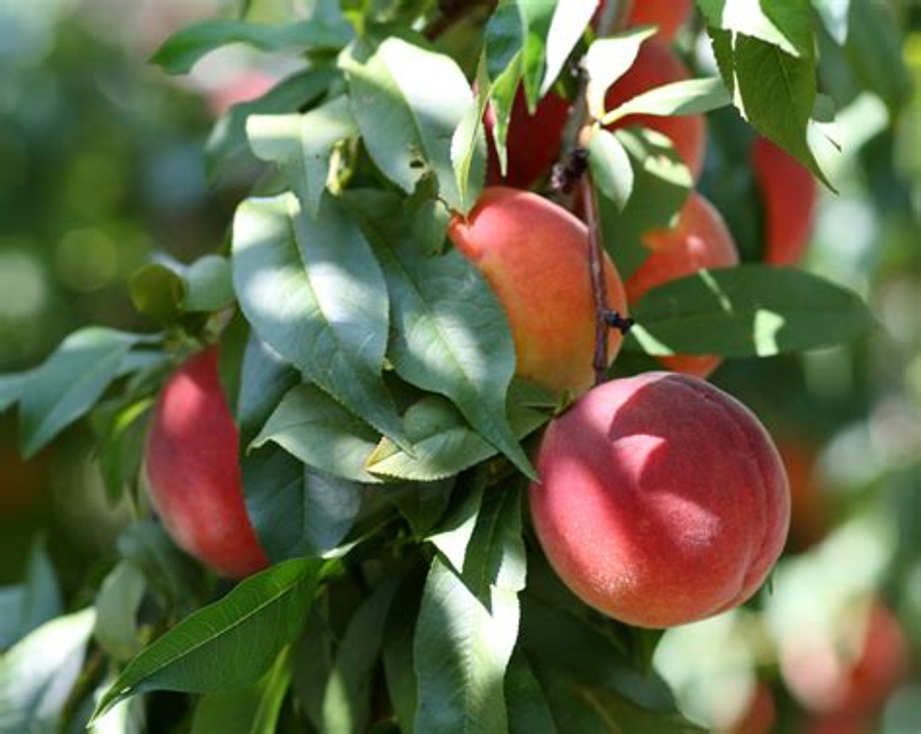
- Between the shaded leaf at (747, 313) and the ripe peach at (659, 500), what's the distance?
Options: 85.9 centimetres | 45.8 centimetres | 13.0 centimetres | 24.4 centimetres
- 13.0 centimetres
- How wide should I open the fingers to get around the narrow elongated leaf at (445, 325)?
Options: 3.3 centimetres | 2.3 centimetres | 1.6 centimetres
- 3.3 centimetres
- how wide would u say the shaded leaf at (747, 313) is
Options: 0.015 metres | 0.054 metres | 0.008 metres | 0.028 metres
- 0.028 metres
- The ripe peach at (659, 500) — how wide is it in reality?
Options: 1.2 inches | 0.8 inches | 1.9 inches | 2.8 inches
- 2.8 inches
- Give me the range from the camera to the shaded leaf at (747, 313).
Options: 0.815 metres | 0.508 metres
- 0.815 metres
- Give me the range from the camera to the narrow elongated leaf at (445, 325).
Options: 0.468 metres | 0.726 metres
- 0.726 metres
